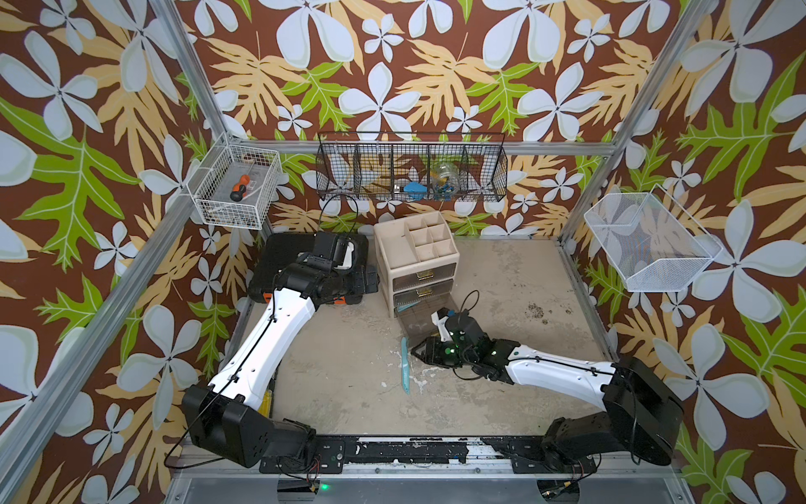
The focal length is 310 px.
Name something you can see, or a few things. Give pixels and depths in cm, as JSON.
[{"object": "white mesh corner basket", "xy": [654, 243], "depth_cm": 82.4}, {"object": "blue item in basket", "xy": [415, 189], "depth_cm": 96.9}]
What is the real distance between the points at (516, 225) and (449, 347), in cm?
71.1
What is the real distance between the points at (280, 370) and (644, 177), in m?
1.177
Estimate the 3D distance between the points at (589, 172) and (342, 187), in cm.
85.1
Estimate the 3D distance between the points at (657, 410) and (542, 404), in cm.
42.2
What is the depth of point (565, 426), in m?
0.638
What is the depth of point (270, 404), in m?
0.812
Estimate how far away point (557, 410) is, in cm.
83.7
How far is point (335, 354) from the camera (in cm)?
92.9
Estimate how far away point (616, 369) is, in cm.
47.2
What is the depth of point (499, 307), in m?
1.032
